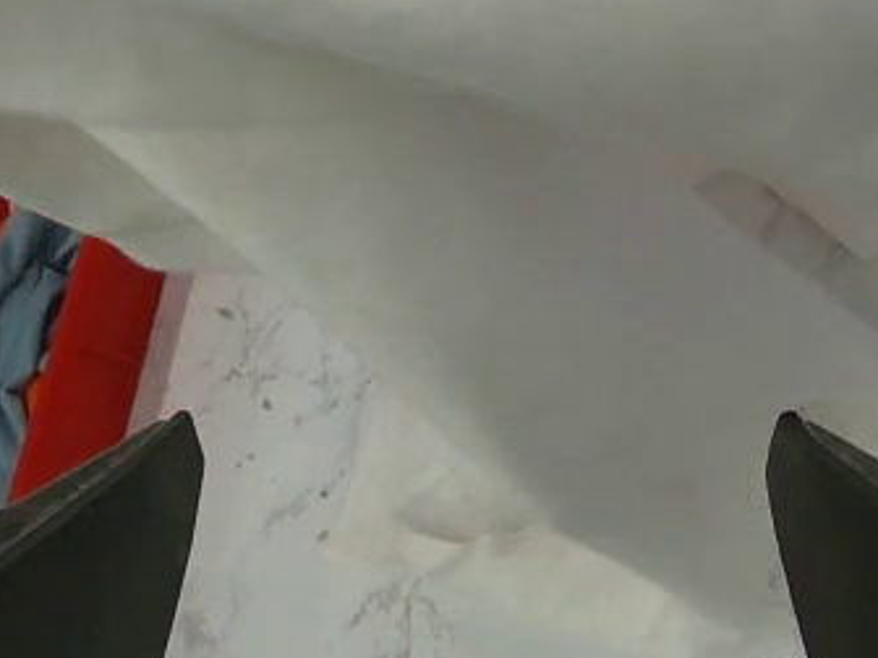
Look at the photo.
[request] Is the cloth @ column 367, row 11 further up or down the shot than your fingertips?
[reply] Up
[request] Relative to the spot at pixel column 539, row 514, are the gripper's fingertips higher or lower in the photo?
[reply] Higher
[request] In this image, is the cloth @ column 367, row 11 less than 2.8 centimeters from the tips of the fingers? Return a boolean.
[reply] False
